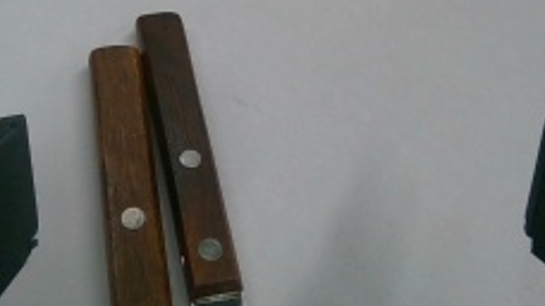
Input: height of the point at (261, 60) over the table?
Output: 0.0 cm
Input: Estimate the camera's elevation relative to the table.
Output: 13.0 cm
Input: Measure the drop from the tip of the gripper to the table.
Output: 4.2 cm
